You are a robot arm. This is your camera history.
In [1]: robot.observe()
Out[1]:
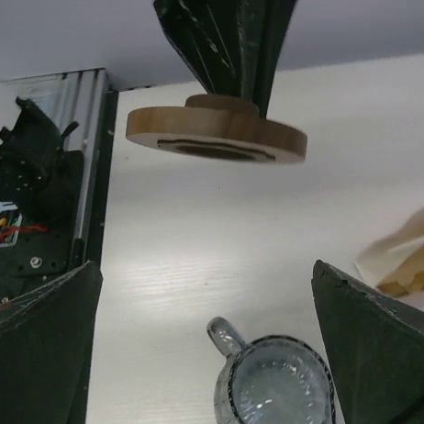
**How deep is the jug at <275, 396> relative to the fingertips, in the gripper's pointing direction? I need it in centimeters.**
1.1 cm.

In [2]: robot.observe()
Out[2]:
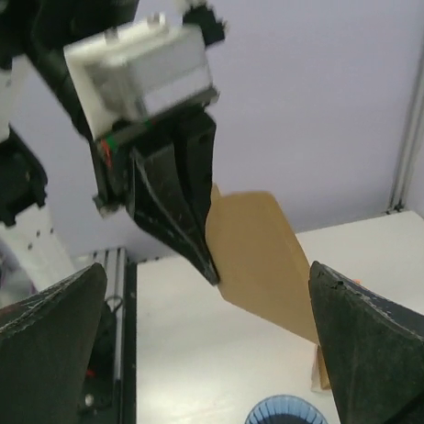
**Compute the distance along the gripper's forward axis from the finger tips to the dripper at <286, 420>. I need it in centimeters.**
About 1.2 cm along the axis.

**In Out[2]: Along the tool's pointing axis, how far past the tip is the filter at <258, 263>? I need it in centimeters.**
3.3 cm or so.

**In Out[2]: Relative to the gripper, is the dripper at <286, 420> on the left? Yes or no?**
No

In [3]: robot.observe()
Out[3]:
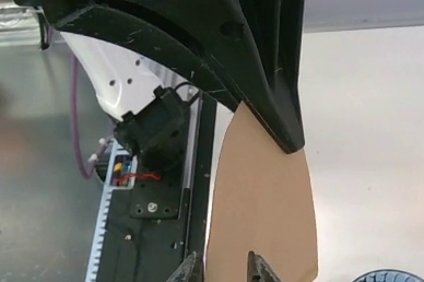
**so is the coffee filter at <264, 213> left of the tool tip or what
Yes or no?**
No

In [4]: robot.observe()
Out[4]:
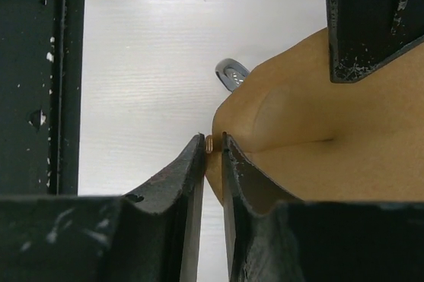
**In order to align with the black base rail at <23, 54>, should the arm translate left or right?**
Looks like left.

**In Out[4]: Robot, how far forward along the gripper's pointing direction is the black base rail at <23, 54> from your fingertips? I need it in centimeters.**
Around 15.4 cm forward.

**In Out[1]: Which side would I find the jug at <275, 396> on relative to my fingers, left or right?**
Easy: right.

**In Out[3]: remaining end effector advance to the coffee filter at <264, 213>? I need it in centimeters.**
I'd say 3.7 cm.

